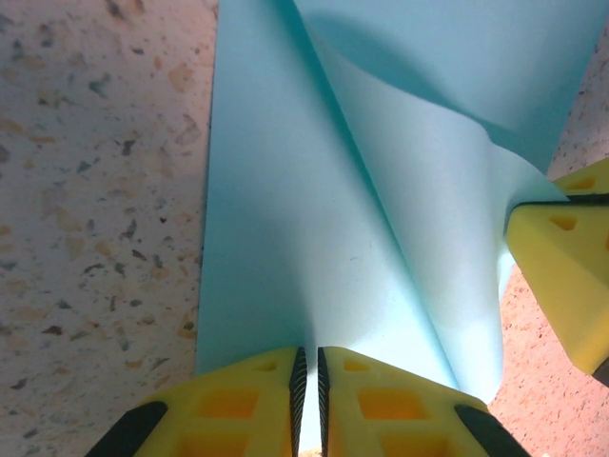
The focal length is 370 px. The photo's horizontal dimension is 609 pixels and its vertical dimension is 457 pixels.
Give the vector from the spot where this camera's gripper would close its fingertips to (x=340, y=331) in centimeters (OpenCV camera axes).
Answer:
(0.8, -0.7, 0.3)

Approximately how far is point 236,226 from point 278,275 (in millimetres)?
16

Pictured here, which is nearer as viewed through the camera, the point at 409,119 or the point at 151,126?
the point at 151,126

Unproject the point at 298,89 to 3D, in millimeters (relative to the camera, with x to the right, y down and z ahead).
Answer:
(-1, -26, 70)

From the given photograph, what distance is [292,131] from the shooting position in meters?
0.072

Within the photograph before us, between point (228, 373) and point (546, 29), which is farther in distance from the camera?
point (546, 29)

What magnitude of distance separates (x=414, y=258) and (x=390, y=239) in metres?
0.010

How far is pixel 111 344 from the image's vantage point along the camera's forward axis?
6.9 centimetres

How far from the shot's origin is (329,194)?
81mm

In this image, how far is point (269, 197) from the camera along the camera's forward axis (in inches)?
2.93

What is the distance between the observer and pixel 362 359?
0.264 ft

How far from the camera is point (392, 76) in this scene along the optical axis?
0.259 feet

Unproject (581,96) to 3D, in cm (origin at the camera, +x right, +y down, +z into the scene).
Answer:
(8.5, -4.0, 11.3)

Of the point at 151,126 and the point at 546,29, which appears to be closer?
the point at 151,126

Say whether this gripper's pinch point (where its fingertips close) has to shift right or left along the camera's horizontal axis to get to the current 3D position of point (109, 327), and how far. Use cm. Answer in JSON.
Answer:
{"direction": "left", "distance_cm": 3.7}

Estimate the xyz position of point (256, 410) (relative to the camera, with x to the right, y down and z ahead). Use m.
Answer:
(-0.008, 0.031, 0.062)

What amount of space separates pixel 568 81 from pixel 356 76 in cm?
7.6

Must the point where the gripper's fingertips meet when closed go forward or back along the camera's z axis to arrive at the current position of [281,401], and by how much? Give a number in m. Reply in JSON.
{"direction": "back", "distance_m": 0.029}

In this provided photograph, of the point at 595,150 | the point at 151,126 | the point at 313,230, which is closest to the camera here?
the point at 151,126

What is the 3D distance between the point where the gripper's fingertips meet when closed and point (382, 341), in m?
0.024

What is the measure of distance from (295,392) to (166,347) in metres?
0.028

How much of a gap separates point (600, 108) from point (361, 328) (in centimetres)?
10.7

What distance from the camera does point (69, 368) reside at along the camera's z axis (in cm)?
6.7

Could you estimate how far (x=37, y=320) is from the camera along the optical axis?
0.062 metres

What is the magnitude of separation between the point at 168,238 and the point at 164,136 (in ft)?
0.060

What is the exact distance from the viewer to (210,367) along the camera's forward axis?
0.081 m

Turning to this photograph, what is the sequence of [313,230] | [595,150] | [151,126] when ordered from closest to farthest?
[151,126] < [313,230] < [595,150]
